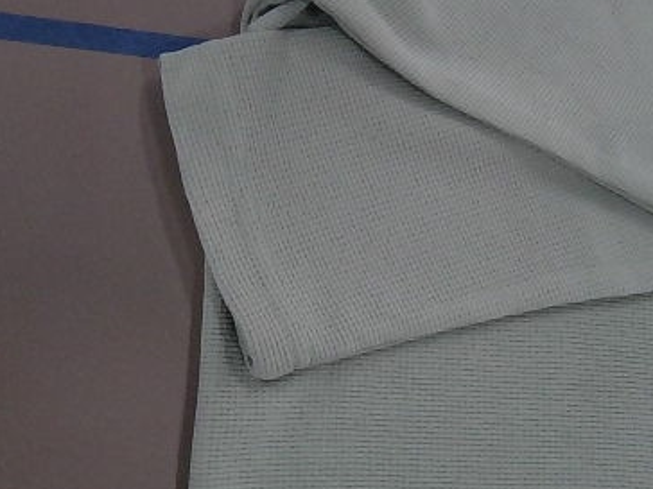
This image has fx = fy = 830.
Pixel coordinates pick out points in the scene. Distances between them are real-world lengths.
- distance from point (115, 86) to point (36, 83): 2.6 cm
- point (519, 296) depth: 31.5 cm
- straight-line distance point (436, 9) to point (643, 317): 14.9 cm
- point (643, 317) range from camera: 32.4 cm
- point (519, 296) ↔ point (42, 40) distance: 19.7 cm
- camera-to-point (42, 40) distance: 30.5 cm
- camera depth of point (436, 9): 33.3 cm
